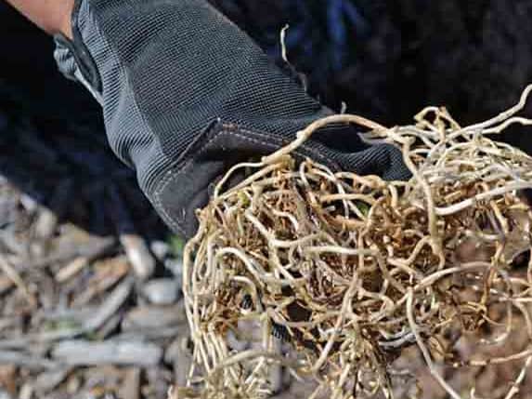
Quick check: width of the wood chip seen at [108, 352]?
It measures about 1.3 cm.

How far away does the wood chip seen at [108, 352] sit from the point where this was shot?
About 91.2 cm from the camera.

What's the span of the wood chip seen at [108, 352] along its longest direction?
I'd guess 6.3 cm.

